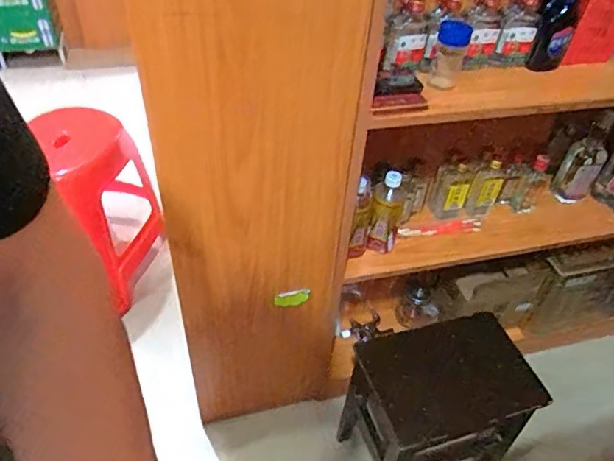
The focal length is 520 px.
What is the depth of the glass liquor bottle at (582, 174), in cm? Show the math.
Endpoints: (596, 139), (561, 202)
Actual size ~ 17.0 cm
Size in the image = sqrt((596 - 561)**2 + (202 - 139)**2) = 72 px
Distance from the camera = focal length * actual size / size in the image = 520 * 17.0 / 72 = 122.8 cm
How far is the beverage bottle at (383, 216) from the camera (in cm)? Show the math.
Endpoints: (392, 169), (380, 252)
Actual size ~ 16.9 cm
Size in the image = sqrt((392 - 380)**2 + (252 - 169)**2) = 84 px
Distance from the camera = focal length * actual size / size in the image = 520 * 16.9 / 84 = 104.6 cm
